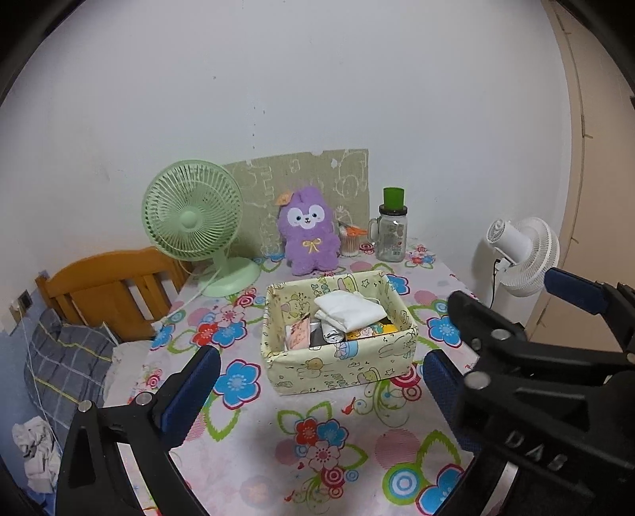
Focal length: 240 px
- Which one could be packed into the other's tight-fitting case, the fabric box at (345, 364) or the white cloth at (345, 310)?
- the white cloth
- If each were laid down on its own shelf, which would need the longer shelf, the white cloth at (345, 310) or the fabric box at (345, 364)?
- the fabric box
